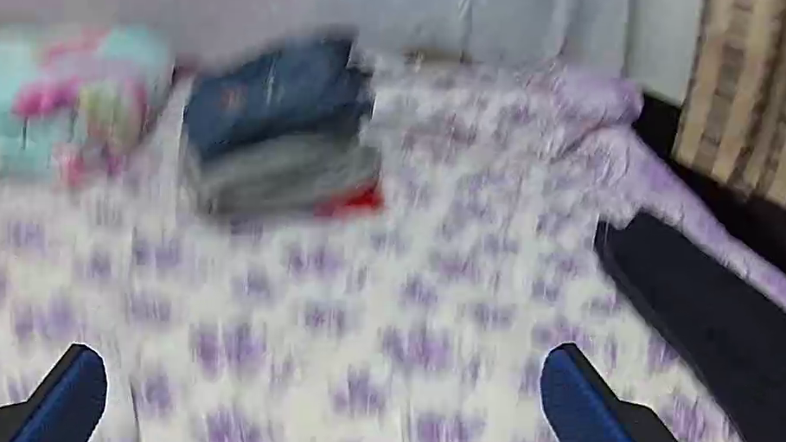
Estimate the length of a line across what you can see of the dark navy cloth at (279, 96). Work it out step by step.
Real size ~ 24.1 cm
Opposite edges: (185, 114), (368, 80)
Size in pixels = sqrt((368 - 185)**2 + (114 - 80)**2) = 186 px
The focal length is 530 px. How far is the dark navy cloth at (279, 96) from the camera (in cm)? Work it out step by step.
Distance from the camera = focal length * real size / size in pixels = 530 * 24.1 / 186 = 68.7 cm
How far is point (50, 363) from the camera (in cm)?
36.6
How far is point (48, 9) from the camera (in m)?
0.904
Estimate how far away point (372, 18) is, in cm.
99.2
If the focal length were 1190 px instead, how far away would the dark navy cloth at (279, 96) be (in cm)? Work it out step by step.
Distance from the camera = focal length * real size / size in pixels = 1190 * 24.1 / 186 = 154.2 cm
